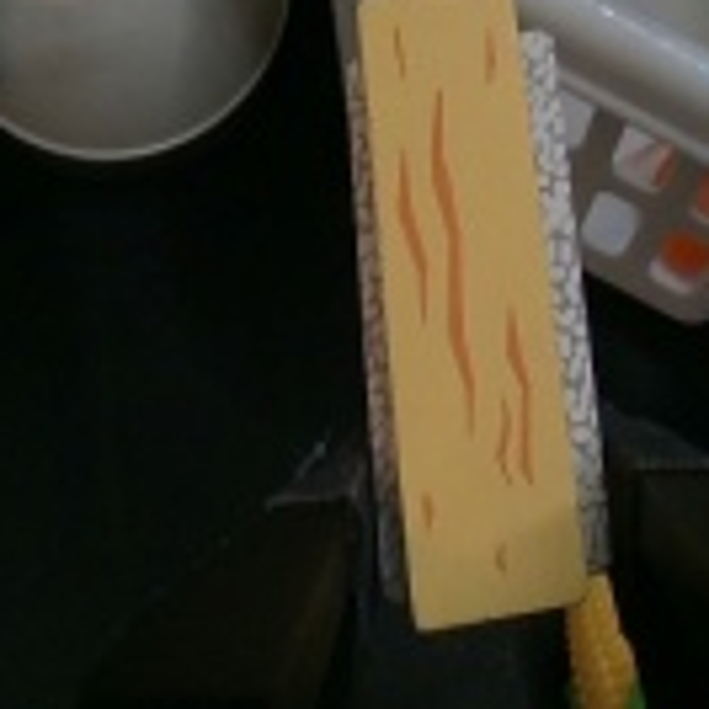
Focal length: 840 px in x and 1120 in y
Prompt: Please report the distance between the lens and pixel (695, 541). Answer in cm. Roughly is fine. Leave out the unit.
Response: 9

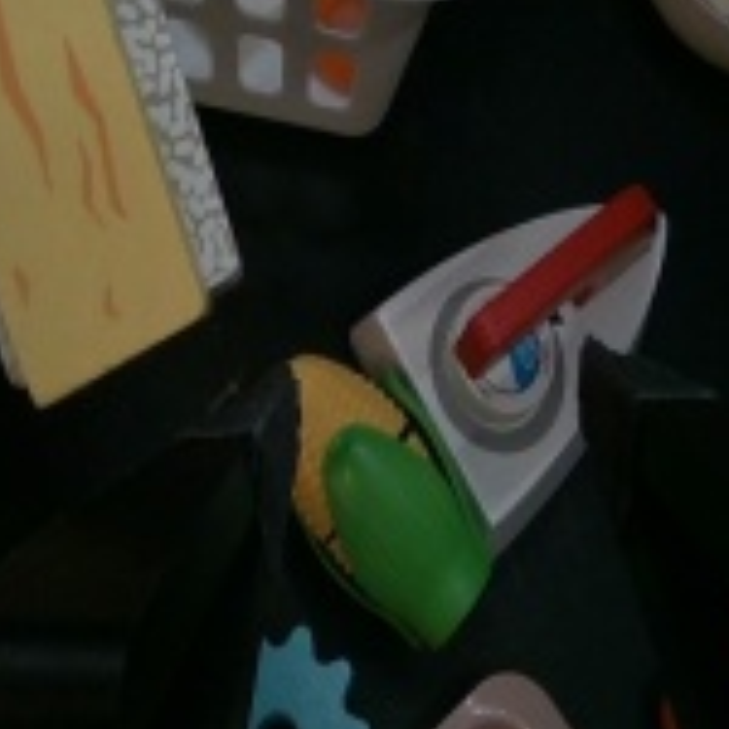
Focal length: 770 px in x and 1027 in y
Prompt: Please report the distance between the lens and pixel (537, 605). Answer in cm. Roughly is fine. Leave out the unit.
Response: 23

